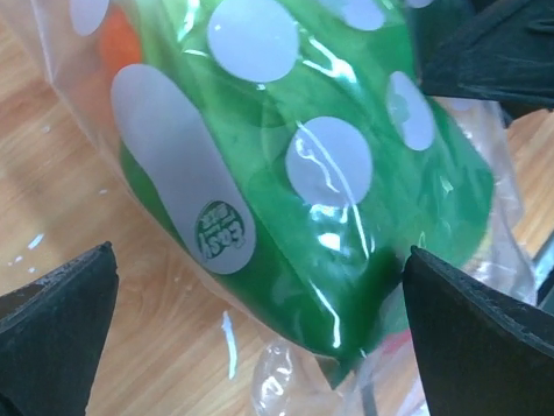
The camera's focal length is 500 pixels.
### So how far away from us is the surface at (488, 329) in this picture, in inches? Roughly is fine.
Looks like 4 in.

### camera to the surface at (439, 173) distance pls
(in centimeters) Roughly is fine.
The camera is 16 cm from the surface at (439, 173).

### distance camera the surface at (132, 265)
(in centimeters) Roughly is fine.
Around 25 cm.

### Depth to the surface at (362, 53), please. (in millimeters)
Roughly 151 mm from the viewpoint.

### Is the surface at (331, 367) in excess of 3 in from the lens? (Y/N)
Y

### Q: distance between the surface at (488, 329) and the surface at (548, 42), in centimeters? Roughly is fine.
It's about 10 cm.

